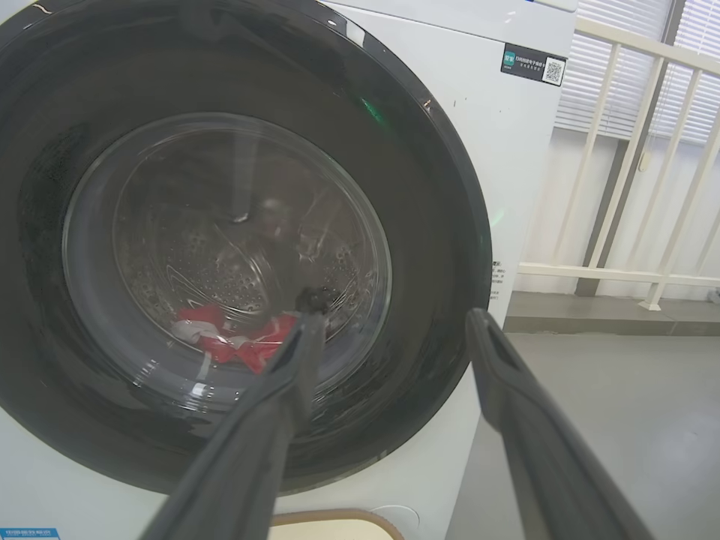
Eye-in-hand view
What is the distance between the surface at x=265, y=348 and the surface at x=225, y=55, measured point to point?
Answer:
roughly 332 millimetres
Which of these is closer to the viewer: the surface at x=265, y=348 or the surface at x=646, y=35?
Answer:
the surface at x=265, y=348
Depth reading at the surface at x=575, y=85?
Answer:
roughly 1179 millimetres
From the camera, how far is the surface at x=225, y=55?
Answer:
roughly 273 millimetres
